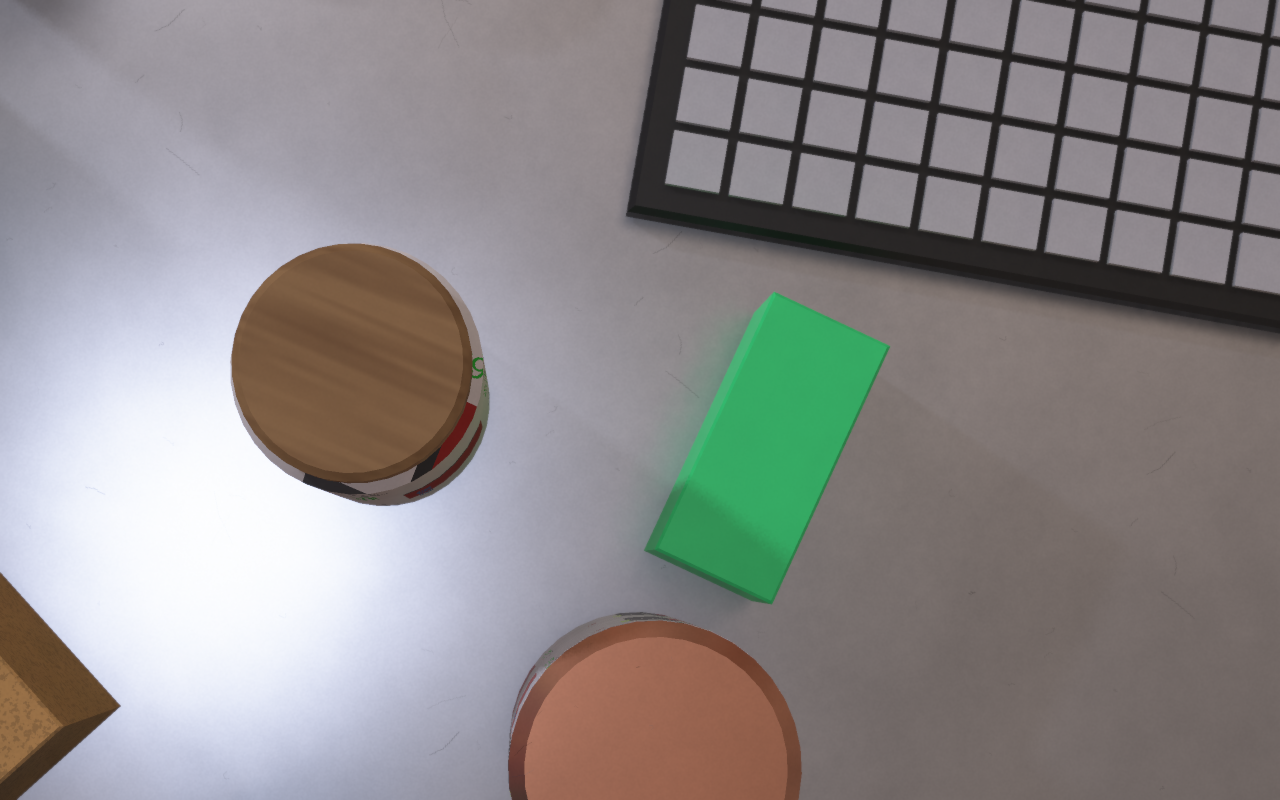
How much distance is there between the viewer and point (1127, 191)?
71.4cm

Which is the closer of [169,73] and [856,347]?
[856,347]

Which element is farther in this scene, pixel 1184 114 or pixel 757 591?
pixel 1184 114

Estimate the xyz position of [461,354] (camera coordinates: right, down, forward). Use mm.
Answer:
(-42, -11, 570)

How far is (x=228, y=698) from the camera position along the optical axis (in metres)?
0.708

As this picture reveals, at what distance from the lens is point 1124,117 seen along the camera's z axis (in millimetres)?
719

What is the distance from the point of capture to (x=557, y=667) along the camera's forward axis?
0.607 meters

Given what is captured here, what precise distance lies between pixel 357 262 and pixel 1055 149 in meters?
0.244

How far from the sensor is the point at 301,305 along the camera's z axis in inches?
22.40

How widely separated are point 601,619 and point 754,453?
0.226 ft

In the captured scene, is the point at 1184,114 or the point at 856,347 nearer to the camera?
the point at 856,347

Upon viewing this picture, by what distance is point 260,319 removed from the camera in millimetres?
568

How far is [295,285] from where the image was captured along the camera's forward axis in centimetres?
56.9

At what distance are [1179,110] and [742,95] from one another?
13.0 centimetres

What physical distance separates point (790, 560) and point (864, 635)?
0.226 feet

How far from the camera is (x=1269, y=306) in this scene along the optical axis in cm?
71.7

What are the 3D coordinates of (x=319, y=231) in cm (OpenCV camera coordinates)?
(-9.5, -5.0, 71.9)
